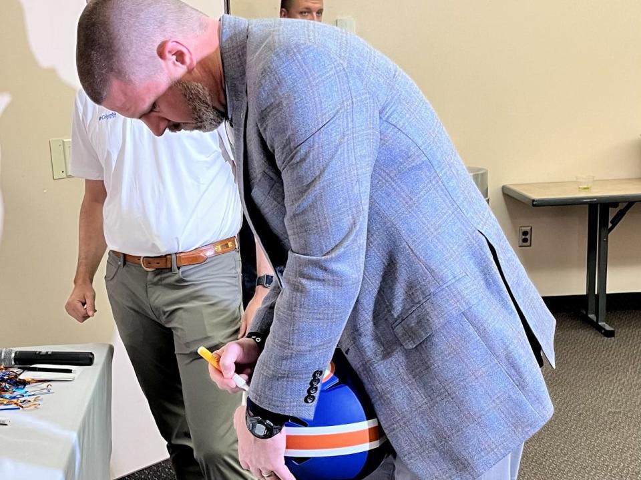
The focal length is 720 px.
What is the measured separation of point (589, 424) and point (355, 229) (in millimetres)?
2205

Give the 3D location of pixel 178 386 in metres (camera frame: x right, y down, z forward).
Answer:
(-0.41, 0.43, 2.09)

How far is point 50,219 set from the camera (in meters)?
2.24

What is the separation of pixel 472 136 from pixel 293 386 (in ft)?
10.8

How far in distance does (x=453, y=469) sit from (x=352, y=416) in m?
0.18

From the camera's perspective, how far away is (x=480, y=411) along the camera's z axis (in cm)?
111

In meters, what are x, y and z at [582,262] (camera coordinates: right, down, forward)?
(1.55, 0.13, 4.25)

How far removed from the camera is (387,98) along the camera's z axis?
1.03 metres

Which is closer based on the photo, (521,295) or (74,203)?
(521,295)

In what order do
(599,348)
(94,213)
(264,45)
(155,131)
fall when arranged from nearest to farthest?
1. (264,45)
2. (155,131)
3. (94,213)
4. (599,348)

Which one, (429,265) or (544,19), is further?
(544,19)

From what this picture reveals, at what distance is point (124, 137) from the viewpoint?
6.21 feet

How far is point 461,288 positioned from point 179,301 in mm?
1014

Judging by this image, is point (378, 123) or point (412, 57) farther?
point (412, 57)

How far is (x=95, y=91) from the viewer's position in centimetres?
110

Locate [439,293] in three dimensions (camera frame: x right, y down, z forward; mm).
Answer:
(178, 80, 1075)

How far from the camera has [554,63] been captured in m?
4.02

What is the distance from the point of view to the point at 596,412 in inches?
115

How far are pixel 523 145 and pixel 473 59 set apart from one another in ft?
1.88

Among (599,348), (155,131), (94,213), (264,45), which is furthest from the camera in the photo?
(599,348)

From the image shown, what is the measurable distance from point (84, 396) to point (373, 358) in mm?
649

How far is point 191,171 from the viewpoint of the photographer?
1.90 metres

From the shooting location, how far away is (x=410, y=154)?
41.6 inches
